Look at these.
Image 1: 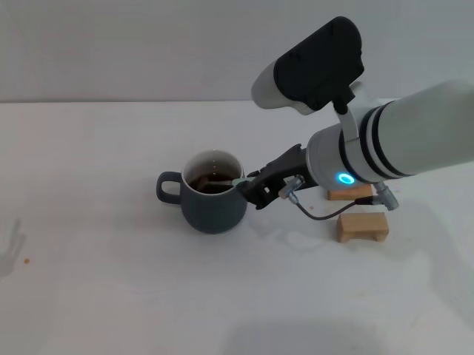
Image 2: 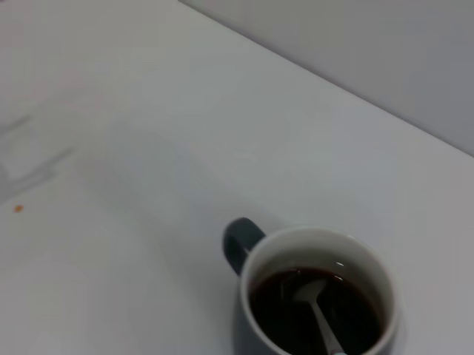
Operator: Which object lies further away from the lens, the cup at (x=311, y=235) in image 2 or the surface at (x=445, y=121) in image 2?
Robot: surface at (x=445, y=121) in image 2
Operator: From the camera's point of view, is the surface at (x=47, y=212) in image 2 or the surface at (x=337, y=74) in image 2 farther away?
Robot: surface at (x=337, y=74) in image 2
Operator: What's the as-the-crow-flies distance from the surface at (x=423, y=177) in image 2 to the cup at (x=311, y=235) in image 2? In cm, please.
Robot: 18.2
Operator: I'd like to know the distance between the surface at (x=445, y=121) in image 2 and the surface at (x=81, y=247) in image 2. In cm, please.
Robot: 32.6
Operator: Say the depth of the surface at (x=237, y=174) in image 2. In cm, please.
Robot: 39.1
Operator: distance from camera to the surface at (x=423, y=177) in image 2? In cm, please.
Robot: 38.7
